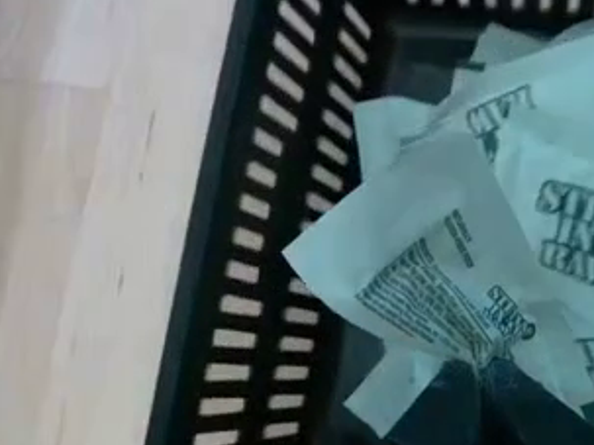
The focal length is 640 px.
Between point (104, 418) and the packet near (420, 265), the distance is 11.9 cm.
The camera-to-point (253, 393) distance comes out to 14.1 cm.
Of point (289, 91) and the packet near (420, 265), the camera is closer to the packet near (420, 265).
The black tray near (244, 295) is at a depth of 13.6 cm.
